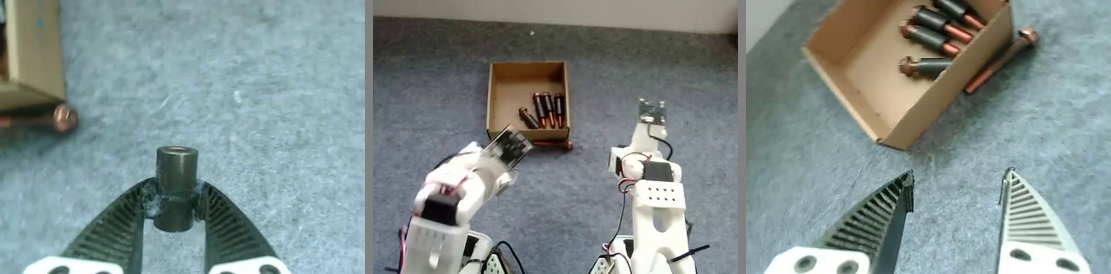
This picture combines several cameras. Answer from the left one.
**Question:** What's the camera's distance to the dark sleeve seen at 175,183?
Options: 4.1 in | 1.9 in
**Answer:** 4.1 in

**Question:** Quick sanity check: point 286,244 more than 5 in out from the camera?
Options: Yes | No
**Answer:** Yes

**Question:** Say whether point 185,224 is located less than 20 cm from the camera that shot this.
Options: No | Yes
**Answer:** Yes

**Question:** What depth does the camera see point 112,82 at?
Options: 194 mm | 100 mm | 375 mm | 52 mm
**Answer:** 194 mm

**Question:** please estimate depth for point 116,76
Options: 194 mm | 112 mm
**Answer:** 194 mm

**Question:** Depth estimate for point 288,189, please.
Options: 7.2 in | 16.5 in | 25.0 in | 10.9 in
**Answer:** 7.2 in

